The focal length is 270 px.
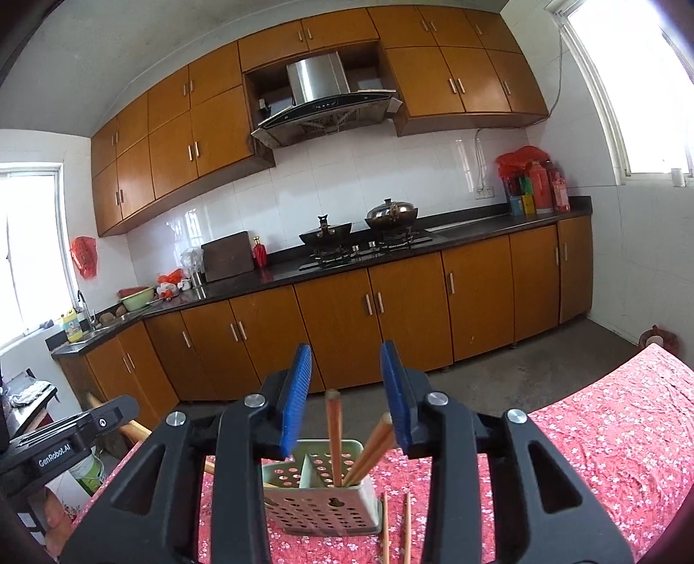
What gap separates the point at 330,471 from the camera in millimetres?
238

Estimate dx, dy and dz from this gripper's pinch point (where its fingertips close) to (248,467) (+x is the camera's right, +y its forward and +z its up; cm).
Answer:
(-2.5, -7.9, -0.8)

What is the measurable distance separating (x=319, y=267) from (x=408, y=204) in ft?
2.02

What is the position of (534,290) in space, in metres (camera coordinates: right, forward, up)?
(1.117, 1.307, -0.052)

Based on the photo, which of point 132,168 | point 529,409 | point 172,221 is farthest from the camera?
point 172,221

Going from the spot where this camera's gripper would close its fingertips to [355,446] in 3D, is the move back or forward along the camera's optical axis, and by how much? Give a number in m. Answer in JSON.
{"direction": "forward", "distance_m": 0.099}

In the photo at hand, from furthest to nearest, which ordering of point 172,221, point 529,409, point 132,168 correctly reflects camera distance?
point 172,221, point 132,168, point 529,409

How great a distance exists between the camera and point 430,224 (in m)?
1.80

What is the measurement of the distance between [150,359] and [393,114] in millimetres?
2363

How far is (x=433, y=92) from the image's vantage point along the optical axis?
49.44 inches

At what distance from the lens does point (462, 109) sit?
50.22 inches

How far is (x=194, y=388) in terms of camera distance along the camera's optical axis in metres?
1.55

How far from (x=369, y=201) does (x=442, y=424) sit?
1831mm

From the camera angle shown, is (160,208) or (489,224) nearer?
(489,224)

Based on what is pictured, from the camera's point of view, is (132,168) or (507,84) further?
(132,168)

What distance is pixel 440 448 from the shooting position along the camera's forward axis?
5.6 cm

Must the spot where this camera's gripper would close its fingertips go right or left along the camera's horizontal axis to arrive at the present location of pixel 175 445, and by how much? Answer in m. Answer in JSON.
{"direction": "left", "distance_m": 0.049}

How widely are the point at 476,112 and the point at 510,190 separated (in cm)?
63.7

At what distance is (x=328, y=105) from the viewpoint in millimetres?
1235

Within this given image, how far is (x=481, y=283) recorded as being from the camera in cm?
131.1

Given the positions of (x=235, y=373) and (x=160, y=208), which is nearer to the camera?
(x=235, y=373)

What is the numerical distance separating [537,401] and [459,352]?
0.56 meters

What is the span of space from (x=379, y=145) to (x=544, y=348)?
68.85 inches

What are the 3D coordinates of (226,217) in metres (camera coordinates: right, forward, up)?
(-0.909, 1.851, 0.489)

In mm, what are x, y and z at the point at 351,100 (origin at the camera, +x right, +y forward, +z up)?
(26, 1228, 994)

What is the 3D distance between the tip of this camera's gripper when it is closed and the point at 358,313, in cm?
125.0

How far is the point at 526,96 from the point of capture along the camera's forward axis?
1.20m
